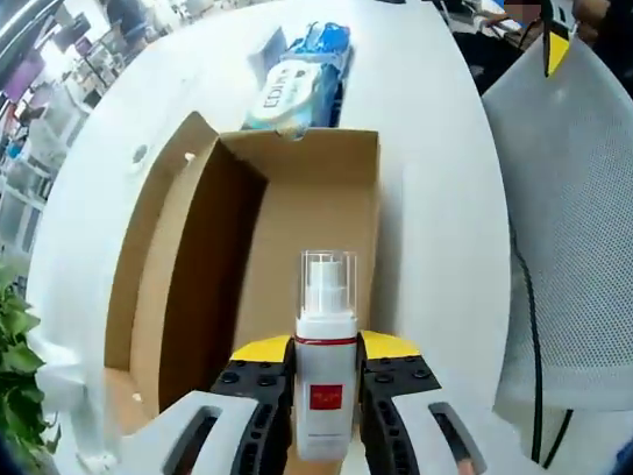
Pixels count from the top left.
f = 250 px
**Estimate the true distance between the spot at column 364, row 56 and the spot at column 510, row 97. Reply in plain English.**
Approximately 26.2 centimetres.

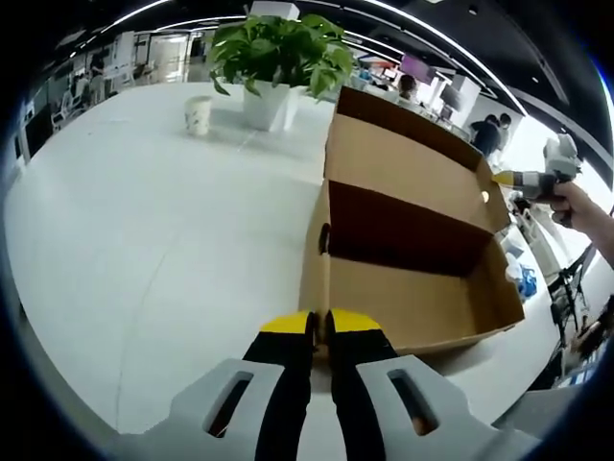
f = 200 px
**Estimate the true distance between the spot at column 215, row 280 and the spot at column 218, row 191. Reply in plain English.**
Approximately 14.4 centimetres.

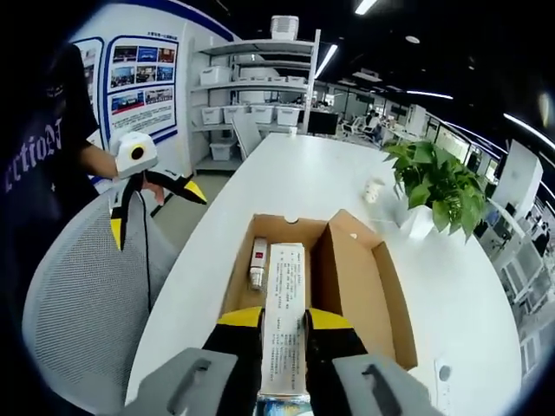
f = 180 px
**Estimate the true distance between the spot at column 263, row 165 and the spot at column 411, row 130. Reply in plain English.**
Approximately 641.7 centimetres.

